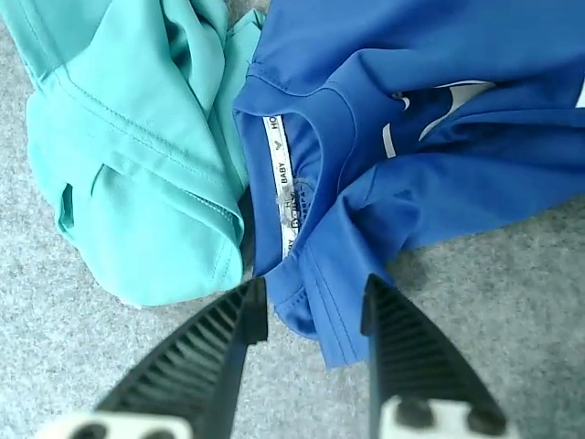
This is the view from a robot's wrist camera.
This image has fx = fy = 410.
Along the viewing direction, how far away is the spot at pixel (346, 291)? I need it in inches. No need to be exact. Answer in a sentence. I'd estimate 7 inches.
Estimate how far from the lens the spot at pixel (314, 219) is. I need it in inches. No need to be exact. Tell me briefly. About 8 inches from the camera.
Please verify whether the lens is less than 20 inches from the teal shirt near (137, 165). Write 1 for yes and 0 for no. 1
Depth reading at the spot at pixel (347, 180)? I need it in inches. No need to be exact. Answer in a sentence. It's about 9 inches away.
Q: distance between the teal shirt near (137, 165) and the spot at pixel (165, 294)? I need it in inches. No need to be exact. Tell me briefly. Roughly 3 inches in a straight line.
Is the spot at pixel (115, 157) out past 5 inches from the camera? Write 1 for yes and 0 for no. 1
